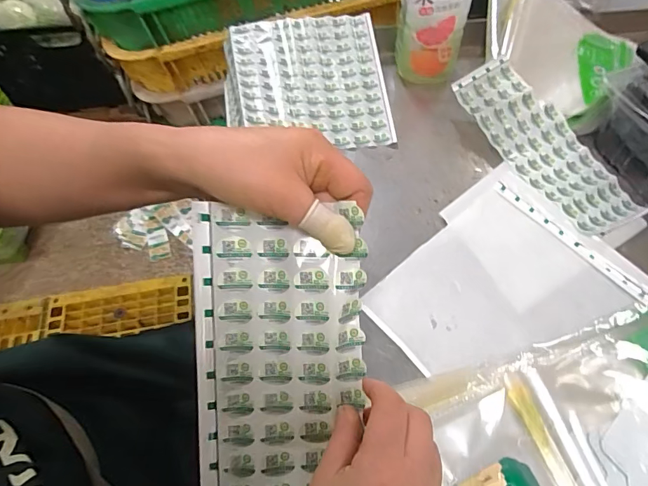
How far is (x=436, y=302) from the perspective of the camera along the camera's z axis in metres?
0.424

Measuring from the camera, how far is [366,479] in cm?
20.5

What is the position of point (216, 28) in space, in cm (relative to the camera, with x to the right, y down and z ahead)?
(-16.9, -34.7, 73.8)

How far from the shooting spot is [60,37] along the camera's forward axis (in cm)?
141.6

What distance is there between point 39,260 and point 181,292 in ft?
1.774

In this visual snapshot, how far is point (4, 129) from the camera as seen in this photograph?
0.313 m

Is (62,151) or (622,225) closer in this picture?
(62,151)

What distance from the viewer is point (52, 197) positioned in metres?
0.324

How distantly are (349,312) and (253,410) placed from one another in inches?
3.71

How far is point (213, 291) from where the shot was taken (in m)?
0.289

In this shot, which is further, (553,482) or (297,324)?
(553,482)

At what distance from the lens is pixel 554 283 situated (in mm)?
425

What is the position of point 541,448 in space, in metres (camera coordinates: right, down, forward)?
(0.187, 0.177, 0.331)

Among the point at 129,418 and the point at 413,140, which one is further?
the point at 413,140

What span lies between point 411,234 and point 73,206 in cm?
31.2

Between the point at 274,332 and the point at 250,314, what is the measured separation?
0.020m

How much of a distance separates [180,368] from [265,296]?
28.7 centimetres

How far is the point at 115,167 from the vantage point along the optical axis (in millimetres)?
290

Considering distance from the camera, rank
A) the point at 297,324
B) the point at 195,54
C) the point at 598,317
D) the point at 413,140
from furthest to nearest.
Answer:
1. the point at 195,54
2. the point at 413,140
3. the point at 598,317
4. the point at 297,324

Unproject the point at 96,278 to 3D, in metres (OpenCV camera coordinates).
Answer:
(-0.696, 0.118, 1.405)

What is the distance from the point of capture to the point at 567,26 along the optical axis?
59.9cm

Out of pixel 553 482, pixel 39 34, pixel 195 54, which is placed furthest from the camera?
pixel 39 34

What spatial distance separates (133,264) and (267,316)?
1.276 metres
